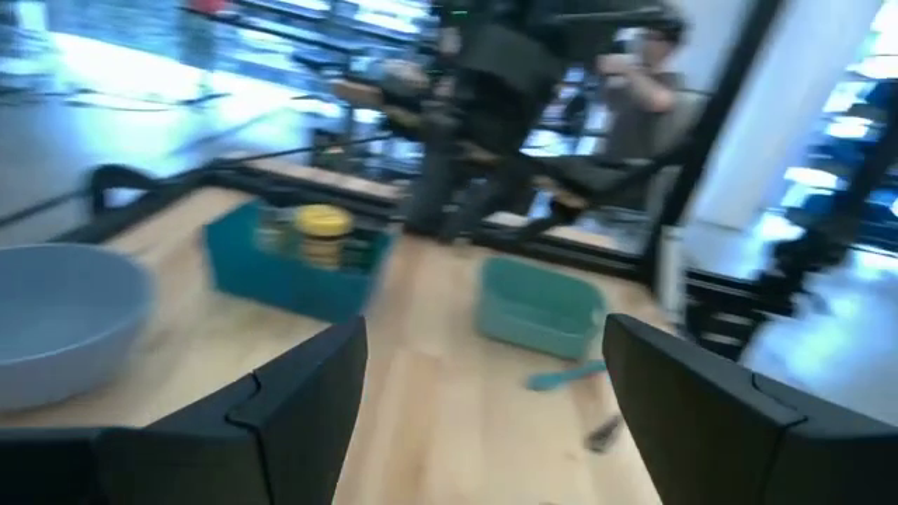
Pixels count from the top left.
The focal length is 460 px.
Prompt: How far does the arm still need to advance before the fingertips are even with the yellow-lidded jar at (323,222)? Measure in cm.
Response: 33

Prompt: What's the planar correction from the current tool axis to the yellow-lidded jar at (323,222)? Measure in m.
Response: 0.14 to the left, 0.06 down

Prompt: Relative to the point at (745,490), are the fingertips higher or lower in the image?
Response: higher

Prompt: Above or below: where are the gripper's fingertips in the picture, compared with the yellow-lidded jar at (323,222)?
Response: below

